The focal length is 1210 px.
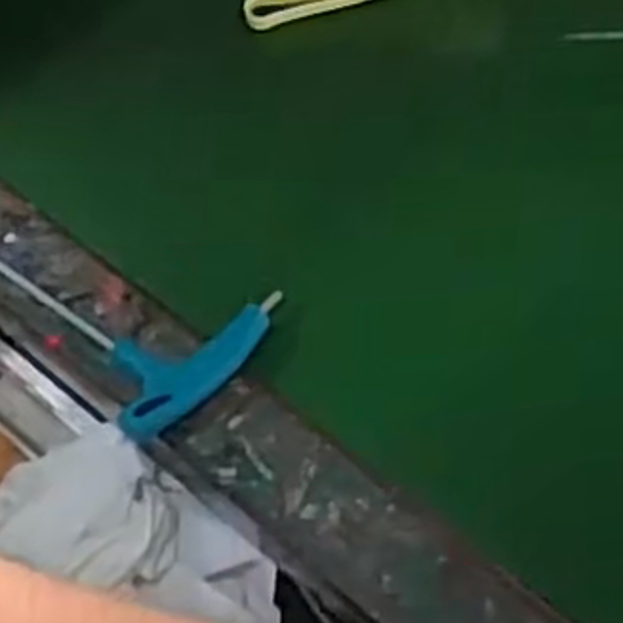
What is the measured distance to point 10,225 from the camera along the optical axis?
626 millimetres

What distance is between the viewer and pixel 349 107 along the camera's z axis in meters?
0.820

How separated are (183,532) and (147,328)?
101 millimetres

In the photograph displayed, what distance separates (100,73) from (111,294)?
0.374m

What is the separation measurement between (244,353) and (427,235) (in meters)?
0.250

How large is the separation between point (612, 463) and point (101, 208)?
0.466m

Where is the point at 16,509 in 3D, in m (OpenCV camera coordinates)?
(-0.143, 0.095, 0.605)

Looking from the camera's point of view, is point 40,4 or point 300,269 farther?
point 40,4

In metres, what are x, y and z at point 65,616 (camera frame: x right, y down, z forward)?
(-0.044, 0.054, 0.225)

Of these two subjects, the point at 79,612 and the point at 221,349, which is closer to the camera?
the point at 79,612

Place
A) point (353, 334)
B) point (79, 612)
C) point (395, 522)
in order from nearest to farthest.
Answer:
1. point (79, 612)
2. point (395, 522)
3. point (353, 334)

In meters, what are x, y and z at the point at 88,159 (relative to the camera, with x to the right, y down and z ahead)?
(-0.172, -0.118, 0.934)

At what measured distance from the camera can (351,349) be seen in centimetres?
80.2

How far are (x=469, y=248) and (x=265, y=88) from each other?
21.0 centimetres

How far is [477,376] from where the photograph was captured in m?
0.727

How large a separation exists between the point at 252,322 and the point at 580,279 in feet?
0.691

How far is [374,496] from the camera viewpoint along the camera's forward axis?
1.730 ft

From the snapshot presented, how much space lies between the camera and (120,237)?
92.7 cm

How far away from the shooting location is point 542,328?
69.2 cm

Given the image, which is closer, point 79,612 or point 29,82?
point 79,612

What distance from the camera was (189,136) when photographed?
0.892 m

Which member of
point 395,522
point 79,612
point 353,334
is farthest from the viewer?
point 353,334

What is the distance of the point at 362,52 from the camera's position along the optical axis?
802 millimetres
